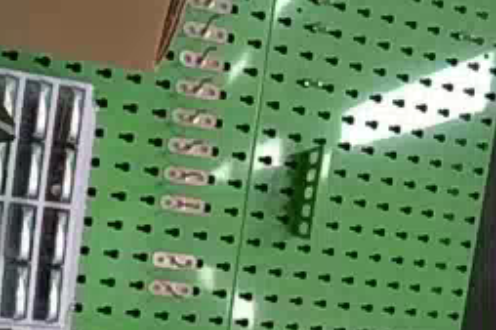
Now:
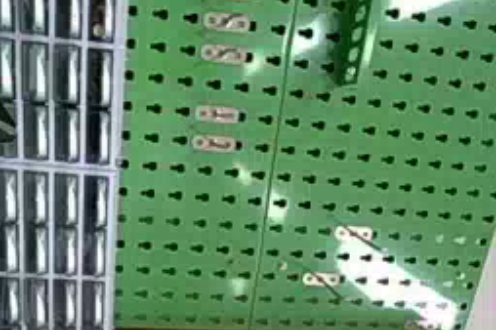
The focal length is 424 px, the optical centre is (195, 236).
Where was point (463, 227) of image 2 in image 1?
out of view
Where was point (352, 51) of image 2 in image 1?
[305, 208]
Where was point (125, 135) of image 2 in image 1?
[81, 280]
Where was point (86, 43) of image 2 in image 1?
[43, 203]
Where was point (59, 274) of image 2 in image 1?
out of view
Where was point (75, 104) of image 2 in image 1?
[26, 261]
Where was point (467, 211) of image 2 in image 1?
out of view
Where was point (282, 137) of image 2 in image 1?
[239, 284]
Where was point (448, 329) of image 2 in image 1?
out of view
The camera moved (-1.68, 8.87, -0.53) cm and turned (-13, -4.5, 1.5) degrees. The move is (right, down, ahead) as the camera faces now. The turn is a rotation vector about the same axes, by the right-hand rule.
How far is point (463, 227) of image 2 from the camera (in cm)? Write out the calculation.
In image 1: out of view, so can't triangulate
Depth by eye ~ 85.8 cm
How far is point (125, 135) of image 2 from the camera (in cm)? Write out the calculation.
In image 1: (81, 280)
Lens distortion: small
With the camera's turn undone = (81, 280) rotated by (13, 4.5, -1.5) degrees = (116, 186)
Parallax in y = 186 - 135 = 51 px
Pixels from centre = 186 - 236 = -50 px
Depth = (focal length * move down - pixels from centre * move ahead) / parallax = (424 * 8.87 - (-50) * (-0.53)) / 51 = (3760.88 - 26.5) / 51 = 3734.38 / 51 = 73.2 cm
